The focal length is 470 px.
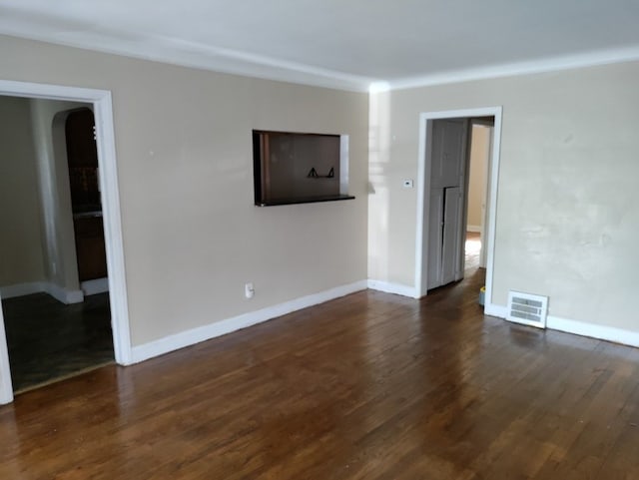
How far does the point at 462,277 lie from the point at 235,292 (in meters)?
3.32

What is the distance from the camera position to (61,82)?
3119 millimetres

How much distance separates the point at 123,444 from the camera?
263cm

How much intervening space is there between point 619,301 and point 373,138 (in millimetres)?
2954

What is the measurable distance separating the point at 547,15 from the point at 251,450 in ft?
9.88

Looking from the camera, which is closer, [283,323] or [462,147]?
[283,323]

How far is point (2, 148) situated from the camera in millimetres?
5152

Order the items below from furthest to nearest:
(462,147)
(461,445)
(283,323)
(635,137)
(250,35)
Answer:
1. (462,147)
2. (283,323)
3. (635,137)
4. (250,35)
5. (461,445)

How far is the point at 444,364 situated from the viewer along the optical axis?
3.64m

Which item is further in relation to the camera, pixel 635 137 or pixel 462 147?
pixel 462 147

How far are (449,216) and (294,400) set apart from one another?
3.51 m

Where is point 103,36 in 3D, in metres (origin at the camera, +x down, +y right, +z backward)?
(-1.37, -1.45, -3.17)

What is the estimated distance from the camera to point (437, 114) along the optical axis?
492 cm

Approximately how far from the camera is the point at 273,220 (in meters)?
4.57

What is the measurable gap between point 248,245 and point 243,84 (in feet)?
4.74

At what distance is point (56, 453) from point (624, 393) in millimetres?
3554

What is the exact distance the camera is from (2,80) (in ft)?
9.39

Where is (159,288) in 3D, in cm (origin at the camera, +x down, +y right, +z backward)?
(39, -129, -379)

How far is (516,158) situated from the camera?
4.44 m

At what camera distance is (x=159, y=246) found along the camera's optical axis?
3.74m

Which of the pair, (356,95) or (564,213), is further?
(356,95)

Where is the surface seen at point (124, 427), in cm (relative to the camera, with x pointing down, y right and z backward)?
(112, -116, -280)

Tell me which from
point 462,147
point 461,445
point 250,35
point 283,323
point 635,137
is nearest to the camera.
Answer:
point 461,445
